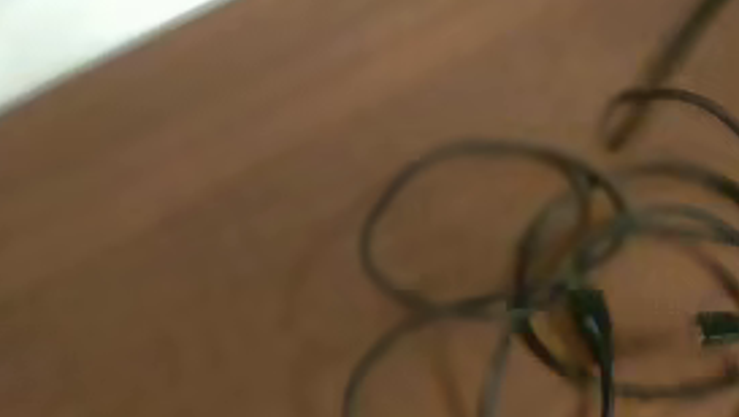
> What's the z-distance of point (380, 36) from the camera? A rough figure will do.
approximately 63 centimetres
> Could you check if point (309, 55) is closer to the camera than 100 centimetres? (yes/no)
yes
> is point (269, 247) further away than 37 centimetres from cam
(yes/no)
yes
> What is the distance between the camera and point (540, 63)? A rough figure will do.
approximately 60 centimetres
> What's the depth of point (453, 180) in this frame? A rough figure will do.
approximately 56 centimetres
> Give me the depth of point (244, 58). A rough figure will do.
approximately 63 centimetres
